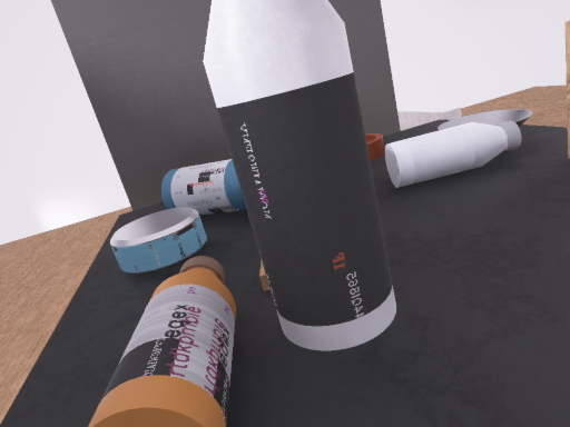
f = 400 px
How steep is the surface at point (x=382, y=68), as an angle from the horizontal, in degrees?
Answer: 90
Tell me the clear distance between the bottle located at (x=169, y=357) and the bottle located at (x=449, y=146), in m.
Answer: 0.209
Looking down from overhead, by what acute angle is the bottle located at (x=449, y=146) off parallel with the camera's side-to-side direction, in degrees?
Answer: 3
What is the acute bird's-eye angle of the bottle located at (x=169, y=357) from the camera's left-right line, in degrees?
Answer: 86
